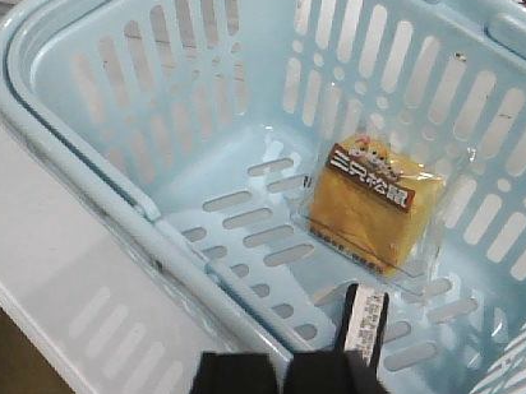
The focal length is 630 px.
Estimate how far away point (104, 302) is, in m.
0.44
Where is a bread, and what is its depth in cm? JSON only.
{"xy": [374, 205], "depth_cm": 40.6}
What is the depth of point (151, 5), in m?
0.36
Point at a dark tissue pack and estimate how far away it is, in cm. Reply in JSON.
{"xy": [365, 316], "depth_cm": 37.1}
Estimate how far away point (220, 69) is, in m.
0.44
